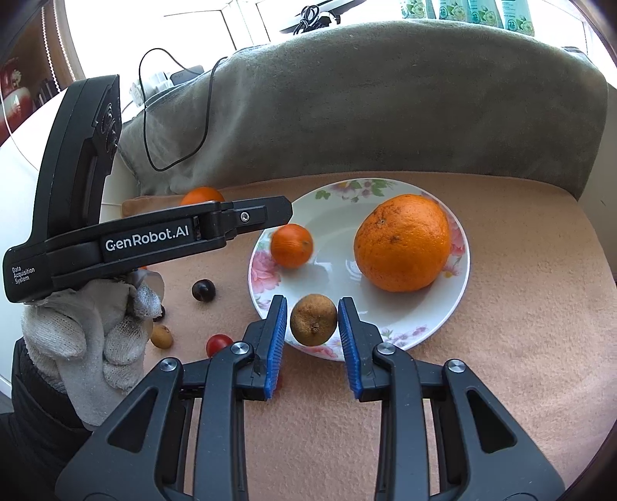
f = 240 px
**Question:** Work out how far the small tan fruit seen at (160, 336) is from the camera's viewpoint. Round it.
**Answer:** About 19 centimetres.

**Question:** 10 centimetres — is the dark round fruit seen at (203, 290) closer than that to the camera?
**Answer:** No.

**Question:** Need depth of the spot at pixel (349, 108) from the camera. Round it.
**Answer:** About 21 centimetres.

**Question:** What's the distance from my viewpoint to the spot at pixel (476, 74)? Round it.
**Answer:** About 14 centimetres.

**Question:** Is the spot at pixel (198, 299) or the spot at pixel (488, 312) the nearer one?
**Answer:** The spot at pixel (488, 312).

**Question:** Report the depth value at the spot at pixel (217, 319). Round it.
**Answer:** About 21 centimetres.

**Question:** I want the one farther from the camera, the spot at pixel (366, 55) or the spot at pixel (167, 337).
**Answer:** The spot at pixel (167, 337).

